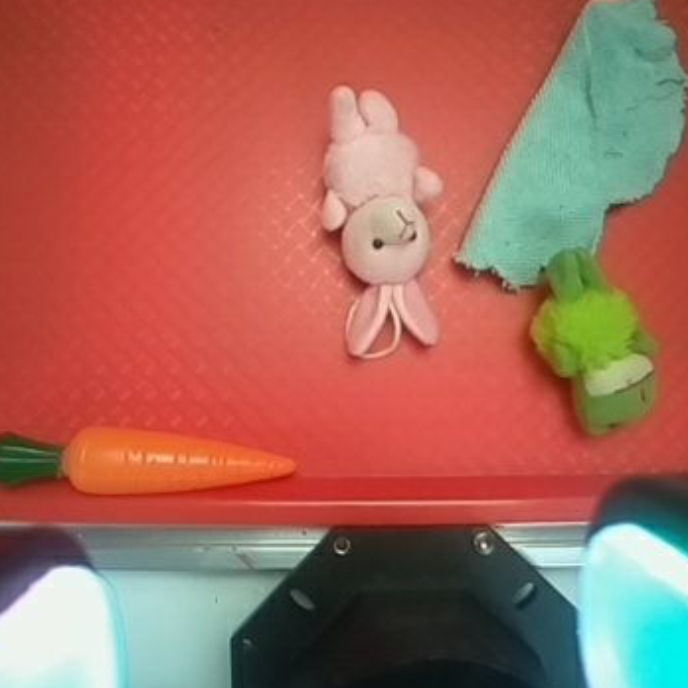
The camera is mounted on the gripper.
The estimated width of the teal cloth is 6.9 cm.
The green animal measures 4.2 cm across.
Physically, the green animal is about 7.4 cm in length.
Measured from the camera, the teal cloth is 29.1 cm away.
